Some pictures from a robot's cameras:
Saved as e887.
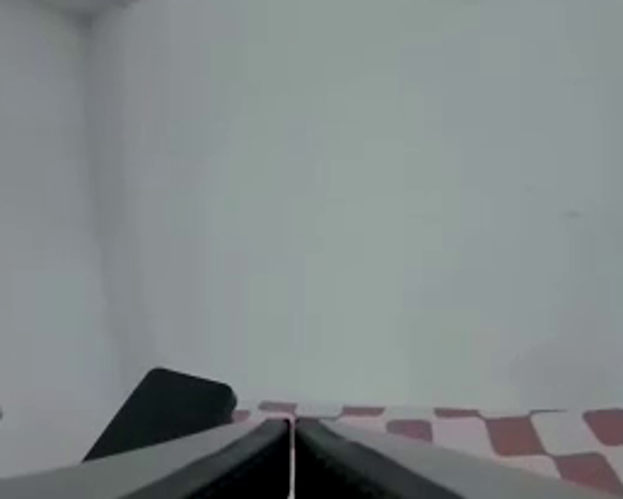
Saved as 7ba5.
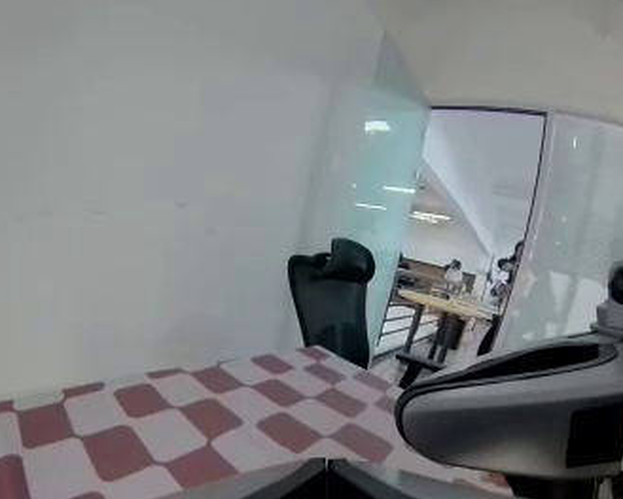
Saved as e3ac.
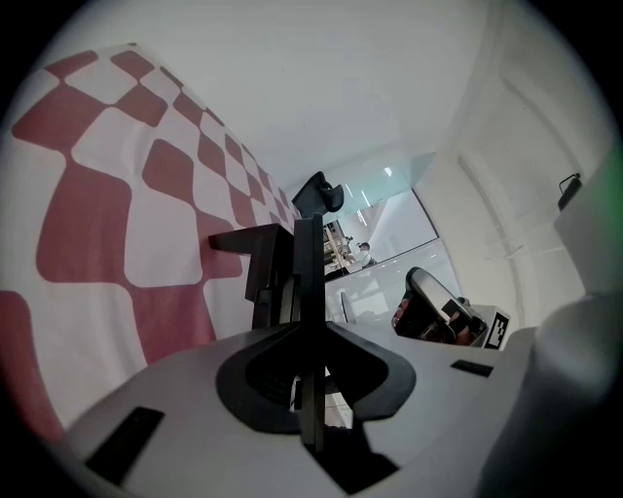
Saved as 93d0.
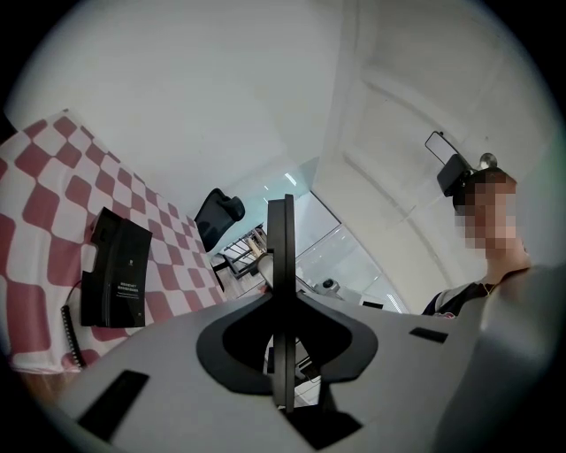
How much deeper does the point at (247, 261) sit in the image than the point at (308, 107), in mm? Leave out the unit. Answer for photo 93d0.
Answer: 2309
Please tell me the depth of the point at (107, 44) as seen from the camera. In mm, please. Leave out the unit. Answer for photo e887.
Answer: 1222
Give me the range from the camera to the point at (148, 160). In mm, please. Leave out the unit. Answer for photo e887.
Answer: 1237
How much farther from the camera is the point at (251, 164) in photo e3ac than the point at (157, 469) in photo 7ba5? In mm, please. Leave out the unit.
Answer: 123
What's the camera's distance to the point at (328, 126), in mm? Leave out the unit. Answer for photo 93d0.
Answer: 1595
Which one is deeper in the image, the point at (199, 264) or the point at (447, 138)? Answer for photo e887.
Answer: point at (199, 264)
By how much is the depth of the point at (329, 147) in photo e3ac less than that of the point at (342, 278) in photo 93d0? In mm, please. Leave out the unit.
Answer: 999
